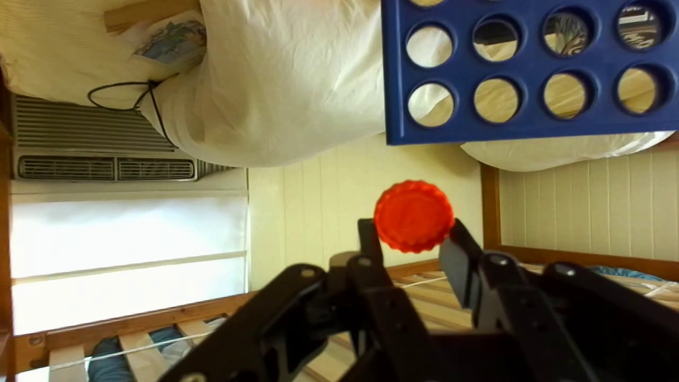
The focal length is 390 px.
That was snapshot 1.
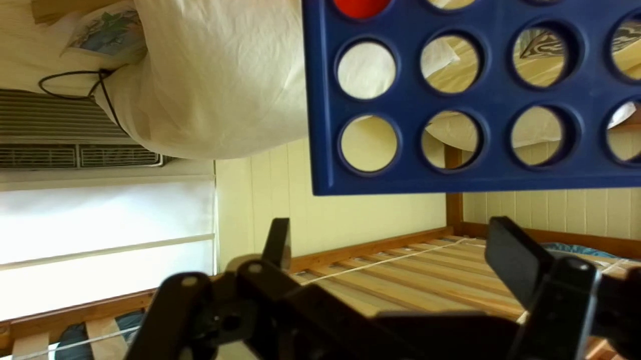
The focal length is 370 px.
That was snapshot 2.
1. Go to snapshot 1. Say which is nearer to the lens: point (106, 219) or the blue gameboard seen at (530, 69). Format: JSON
{"estimate": "blue gameboard seen at (530, 69)"}
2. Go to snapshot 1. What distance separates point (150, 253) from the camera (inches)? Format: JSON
{"estimate_in": 46.7}
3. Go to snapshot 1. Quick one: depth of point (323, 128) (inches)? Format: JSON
{"estimate_in": 22.8}
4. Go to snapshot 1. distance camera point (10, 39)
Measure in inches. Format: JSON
{"estimate_in": 22.7}
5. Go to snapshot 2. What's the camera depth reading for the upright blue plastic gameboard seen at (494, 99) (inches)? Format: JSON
{"estimate_in": 5.8}
